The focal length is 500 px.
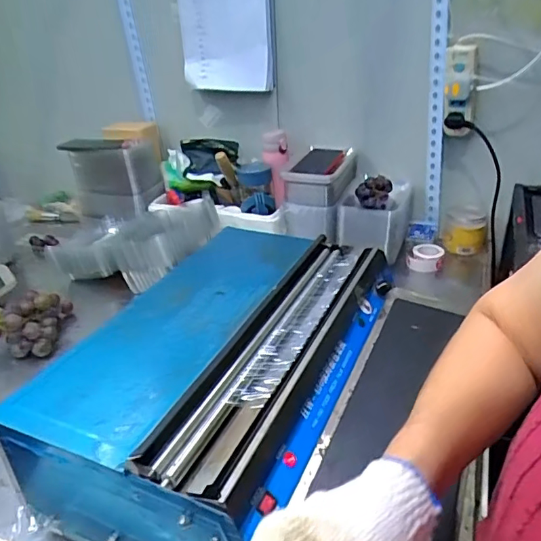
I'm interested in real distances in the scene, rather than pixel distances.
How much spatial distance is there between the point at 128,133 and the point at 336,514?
107.6cm

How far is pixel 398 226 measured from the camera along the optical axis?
41.75 inches

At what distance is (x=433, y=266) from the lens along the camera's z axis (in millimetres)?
1067

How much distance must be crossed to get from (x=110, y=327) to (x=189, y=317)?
0.101m

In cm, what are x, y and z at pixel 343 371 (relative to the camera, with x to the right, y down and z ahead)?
(8.9, 12.4, 61.5)

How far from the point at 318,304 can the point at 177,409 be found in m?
0.245

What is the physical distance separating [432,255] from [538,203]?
226 millimetres

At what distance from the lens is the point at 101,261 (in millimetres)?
999

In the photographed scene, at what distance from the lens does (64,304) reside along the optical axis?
975 millimetres

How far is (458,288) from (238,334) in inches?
25.47

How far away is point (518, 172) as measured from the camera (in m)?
1.058

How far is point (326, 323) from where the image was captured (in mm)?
594

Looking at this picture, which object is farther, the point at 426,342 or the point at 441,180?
the point at 441,180

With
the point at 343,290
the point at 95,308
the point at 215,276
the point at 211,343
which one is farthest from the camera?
the point at 95,308

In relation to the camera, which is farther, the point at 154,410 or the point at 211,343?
the point at 211,343

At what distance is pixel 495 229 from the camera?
1093 mm

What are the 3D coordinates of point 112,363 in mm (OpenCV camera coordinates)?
(-180, 106, 570)

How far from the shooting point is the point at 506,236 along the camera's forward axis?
43.33 inches

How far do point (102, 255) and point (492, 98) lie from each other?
827 millimetres

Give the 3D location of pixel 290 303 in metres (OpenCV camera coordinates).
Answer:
(0.026, 0.043, 0.664)

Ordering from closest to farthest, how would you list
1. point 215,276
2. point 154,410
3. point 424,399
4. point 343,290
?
point 424,399
point 154,410
point 343,290
point 215,276

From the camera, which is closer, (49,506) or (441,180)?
(49,506)

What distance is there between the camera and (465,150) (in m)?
1.105
